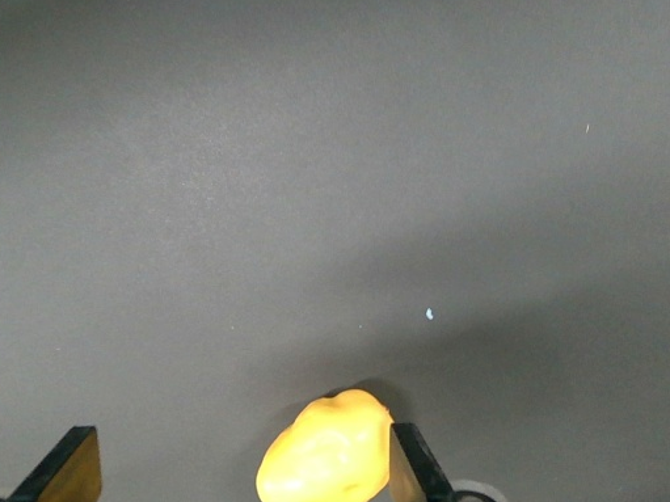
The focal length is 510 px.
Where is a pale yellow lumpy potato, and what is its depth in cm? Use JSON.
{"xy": [324, 467], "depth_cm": 28.2}
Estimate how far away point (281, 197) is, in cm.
32.5
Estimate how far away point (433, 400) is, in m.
0.33
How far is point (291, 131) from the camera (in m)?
0.32
